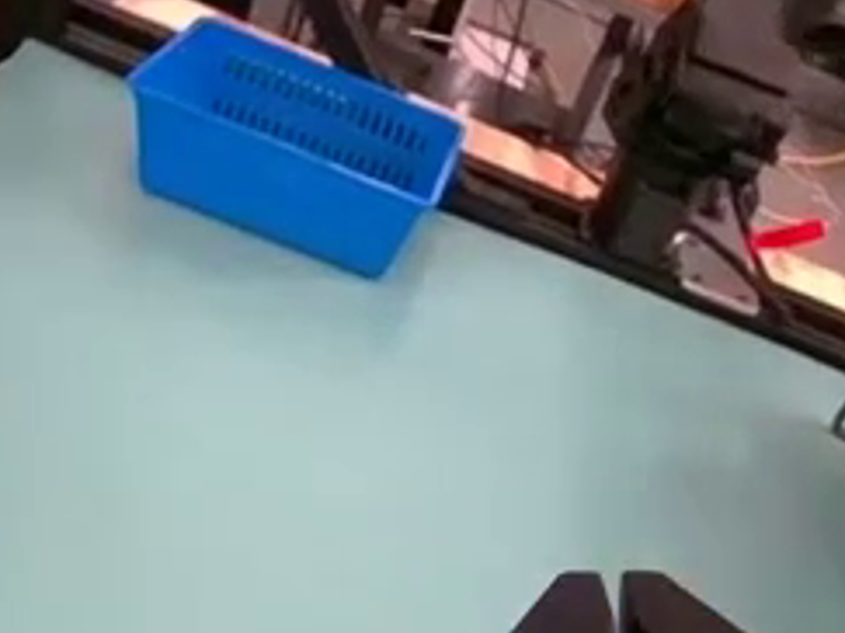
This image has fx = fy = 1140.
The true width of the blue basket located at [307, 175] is 14.5 centimetres.
